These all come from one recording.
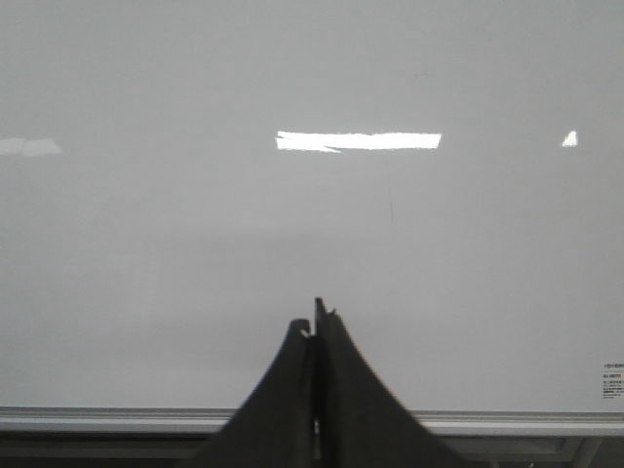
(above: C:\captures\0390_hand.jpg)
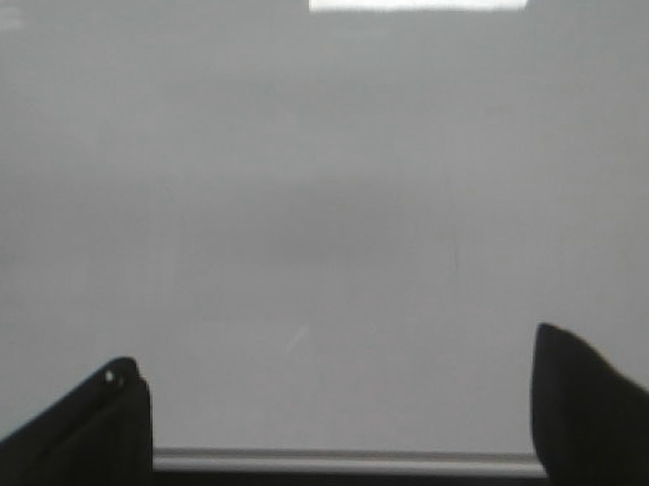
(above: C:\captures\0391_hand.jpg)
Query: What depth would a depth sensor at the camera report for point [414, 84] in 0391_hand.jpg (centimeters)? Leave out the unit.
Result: 35.9
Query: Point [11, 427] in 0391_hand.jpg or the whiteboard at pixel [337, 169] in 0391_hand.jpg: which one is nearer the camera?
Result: whiteboard at pixel [337, 169] in 0391_hand.jpg
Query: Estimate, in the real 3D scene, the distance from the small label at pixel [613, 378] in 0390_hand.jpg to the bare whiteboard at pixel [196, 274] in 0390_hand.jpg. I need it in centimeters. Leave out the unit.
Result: 32.5
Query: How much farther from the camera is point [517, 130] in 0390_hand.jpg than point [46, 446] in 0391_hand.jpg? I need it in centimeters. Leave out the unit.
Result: 26.2
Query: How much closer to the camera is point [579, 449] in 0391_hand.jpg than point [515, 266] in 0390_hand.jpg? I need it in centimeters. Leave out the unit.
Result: 25.9
